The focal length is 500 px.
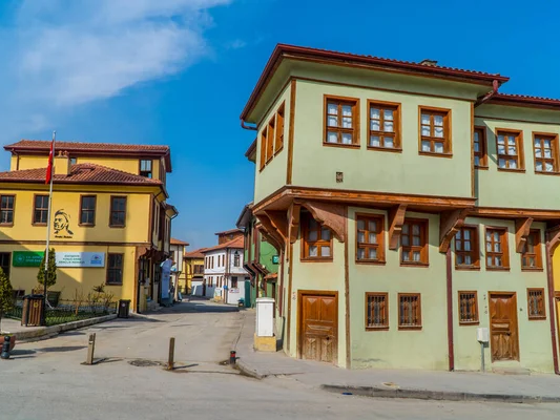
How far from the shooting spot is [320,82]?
1411cm

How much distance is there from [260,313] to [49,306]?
48.1 feet

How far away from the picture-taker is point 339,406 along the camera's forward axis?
9.71m

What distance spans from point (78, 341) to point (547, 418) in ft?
45.2

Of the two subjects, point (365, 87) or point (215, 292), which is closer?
point (365, 87)

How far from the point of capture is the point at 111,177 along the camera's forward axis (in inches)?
1158

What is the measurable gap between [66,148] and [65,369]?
26.4 metres

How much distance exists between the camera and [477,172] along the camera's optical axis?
16.0 metres

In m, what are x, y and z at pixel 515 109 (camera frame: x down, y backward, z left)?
(-3.38, -16.81, -7.93)

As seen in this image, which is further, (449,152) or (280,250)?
(280,250)

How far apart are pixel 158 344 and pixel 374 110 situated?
34.2 ft

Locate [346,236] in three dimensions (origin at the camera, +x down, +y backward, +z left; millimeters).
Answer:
(750, -13947, -1855)

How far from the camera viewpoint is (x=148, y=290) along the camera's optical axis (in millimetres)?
34609

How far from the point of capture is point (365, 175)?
14036 millimetres

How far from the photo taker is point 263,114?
17934mm

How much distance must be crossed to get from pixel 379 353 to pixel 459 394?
9.37ft

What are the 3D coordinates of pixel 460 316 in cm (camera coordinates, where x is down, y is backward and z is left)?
(327, -1528, -554)

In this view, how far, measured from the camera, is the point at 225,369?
43.1 feet

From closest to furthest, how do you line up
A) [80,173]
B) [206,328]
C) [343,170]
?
1. [343,170]
2. [206,328]
3. [80,173]

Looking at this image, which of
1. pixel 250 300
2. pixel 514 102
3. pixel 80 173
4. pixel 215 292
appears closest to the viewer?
pixel 514 102

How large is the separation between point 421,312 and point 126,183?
1986 cm

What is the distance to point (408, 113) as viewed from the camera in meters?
14.7

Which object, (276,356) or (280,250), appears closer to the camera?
(276,356)
